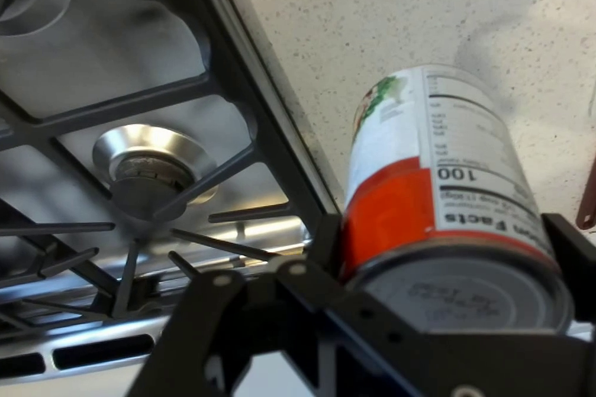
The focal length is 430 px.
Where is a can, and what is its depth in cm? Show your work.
Location: (442, 160)
Opposite edges: (345, 196), (534, 198)
Apparent size = sqrt((534 - 345)^2 + (198 - 196)^2) = 189 px
Real size: about 6.5 cm
Depth = focal length * real size / apparent size = 430 * 6.5 / 189 = 14.8 cm
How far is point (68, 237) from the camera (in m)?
0.441
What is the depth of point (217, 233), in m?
0.481
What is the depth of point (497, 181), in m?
0.138
